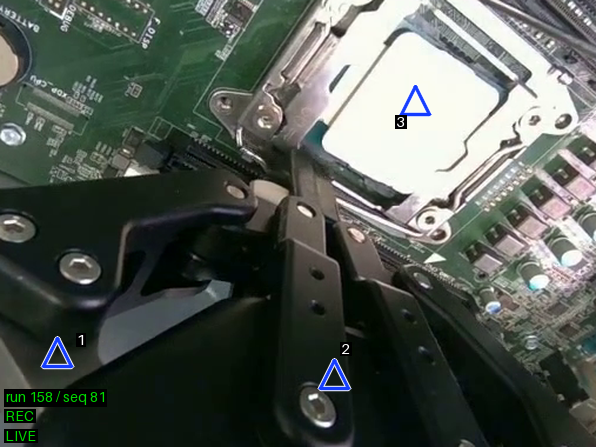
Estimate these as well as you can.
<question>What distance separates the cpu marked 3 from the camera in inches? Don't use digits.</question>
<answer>six inches</answer>
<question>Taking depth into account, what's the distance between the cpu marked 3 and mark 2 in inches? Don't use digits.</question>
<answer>four inches</answer>
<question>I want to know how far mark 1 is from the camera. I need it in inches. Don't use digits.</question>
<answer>three inches</answer>
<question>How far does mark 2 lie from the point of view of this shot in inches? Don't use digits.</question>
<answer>three inches</answer>
